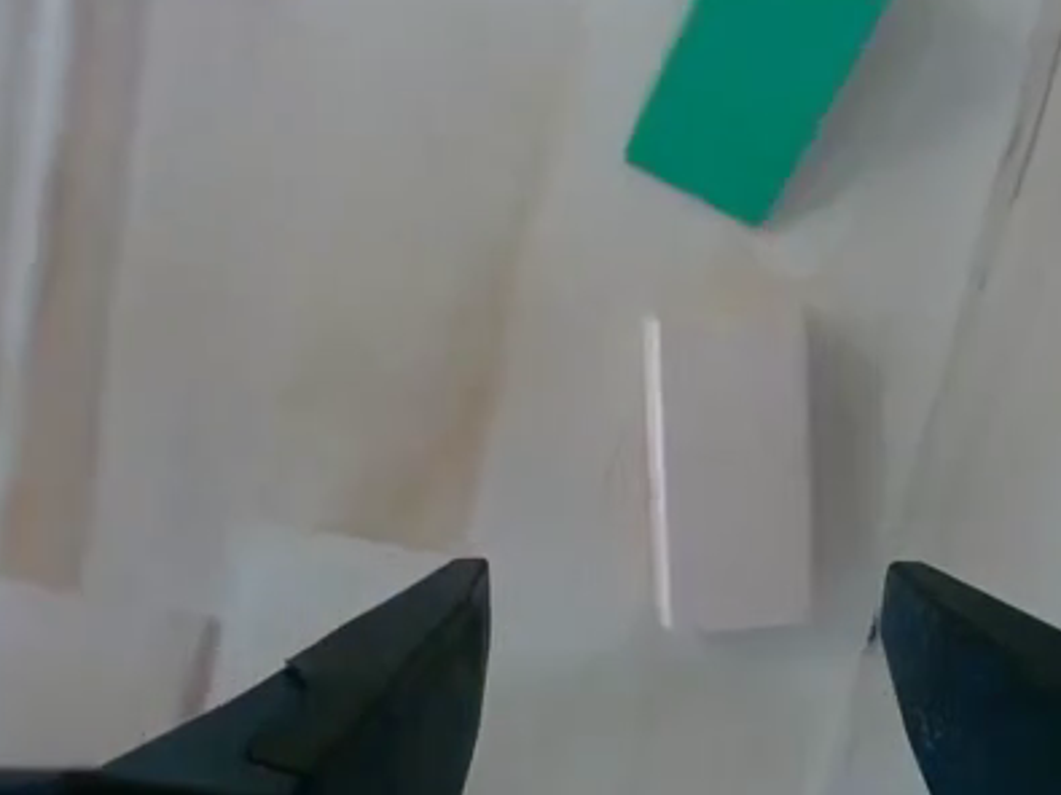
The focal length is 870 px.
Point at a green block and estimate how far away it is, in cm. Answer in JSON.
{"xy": [766, 84], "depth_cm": 16.4}
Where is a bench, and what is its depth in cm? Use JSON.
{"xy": [162, 283], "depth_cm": 17.2}
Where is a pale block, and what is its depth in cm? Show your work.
Position in the image: (729, 474)
Edges: (725, 314), (733, 631)
Size in pixels = √((733 − 725)² + (631 − 314)²) = 317 px
Real size ≈ 7.0 cm
Distance from the camera = focal length × real size ÷ size in pixels = 870 × 7.0 ÷ 317 = 19.2 cm
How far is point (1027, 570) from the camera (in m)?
0.202
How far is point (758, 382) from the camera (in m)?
0.187
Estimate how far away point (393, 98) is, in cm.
17.1
